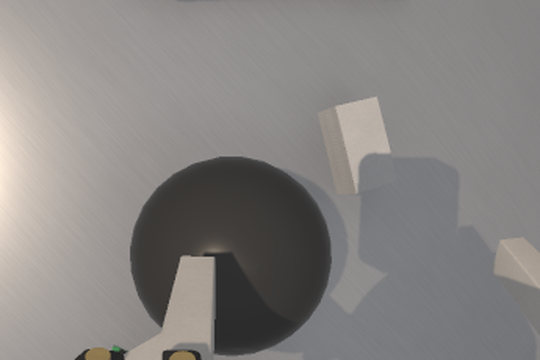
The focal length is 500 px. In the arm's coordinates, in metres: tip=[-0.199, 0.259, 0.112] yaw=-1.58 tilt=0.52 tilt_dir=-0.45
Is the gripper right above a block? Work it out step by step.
Block: at (357, 146)
Spot straight below the gripper: (322, 256)
Gap right in the image: about 0.036 m
Gap up in the image: about 0.036 m
Image right, in the arm's axes = (cos(yaw), sin(yaw)) = (cos(-1.58), sin(-1.58)) = (-0.009, -1.000)
Image up, in the arm's axes = (-sin(yaw), cos(yaw)) = (1.000, -0.009)
Move = gap right * image right + gap up * image up = 0.036 * (-0.009, -1.000) + 0.036 * (1.000, -0.009) = (0.036, -0.036) m
New position = tip + move = (-0.199, 0.259) + (0.036, -0.036) = (-0.163, 0.223) m
Distance to move = sqrt(0.036^2 + (-0.036)^2) = 0.051 m
Lined up (within 0.02 m)? 0.051 >= 0.02, so no
